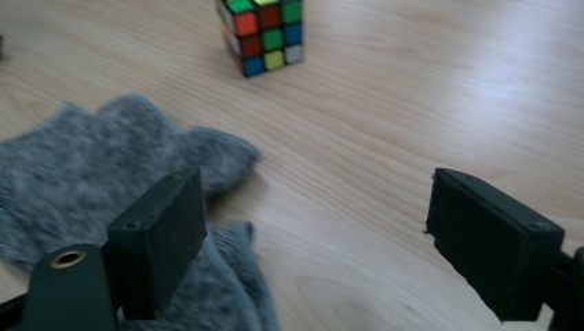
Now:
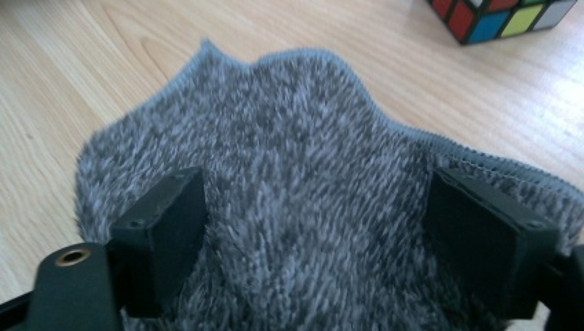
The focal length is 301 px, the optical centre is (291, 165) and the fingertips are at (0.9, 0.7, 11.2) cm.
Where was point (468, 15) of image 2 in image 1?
[240, 60]
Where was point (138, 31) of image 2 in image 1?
[27, 97]
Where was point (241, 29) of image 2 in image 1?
[104, 87]
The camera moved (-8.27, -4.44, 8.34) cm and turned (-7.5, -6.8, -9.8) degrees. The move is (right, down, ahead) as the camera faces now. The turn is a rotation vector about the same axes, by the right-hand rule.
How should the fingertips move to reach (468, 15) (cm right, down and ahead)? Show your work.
Same point in image 1: (240, 60)
Lens distortion: small
Without the rotation = (240, 60) rotated by (7.5, 6.8, 9.8) degrees = (297, 10)
Disparity in x = 297 − 468 = -171 px
Pixels from centre = 297 − 291 = 6 px
Depth = (focal length × move right − pixels from centre × move ahead) ÷ disparity = (301 × (-8.27) − 6 × 8.34) ÷ (-171) = (-2489.27 − 50.04) ÷ (-171) = -2539.31 ÷ (-171) = 14.8 cm
Right of the camera ≈ 8.8 cm
Down from the camera ≈ -7.4 cm
Offset = (right, down, depth) − fingertips = (8.8, -7.4, 14.8) − (0.9, 0.7, 11.2) = (7.9, -8.1, 3.6) cm
If I closed now, would that point be between the fingertips? no
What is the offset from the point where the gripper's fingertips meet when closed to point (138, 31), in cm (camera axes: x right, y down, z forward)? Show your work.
Same point in image 1: (27, 97)
Lens distortion: small
Without the rotation = (27, 97) rotated by (7.5, 6.8, 9.8) degrees = (92, 22)
Disparity in x = 92 − 138 = -46 px
Pixels from centre = 92 − 291 = -199 px
Depth = (focal length × move right − pixels from centre × move ahead) ÷ disparity = (301 × (-8.27) − (-199) × 8.34) ÷ (-46) = (-2489.27 − (-1659.66)) ÷ (-46) = -829.61 ÷ (-46) = 18.0 cm
Right of the camera ≈ -9.3 cm
Down from the camera ≈ -8.1 cm
Offset = (right, down, depth) − fingertips = (-9.3, -8.1, 18.0) − (0.9, 0.7, 11.2) = (-10.2, -8.8, 6.8) cm
If I closed now, would that point be between the fingertips? no
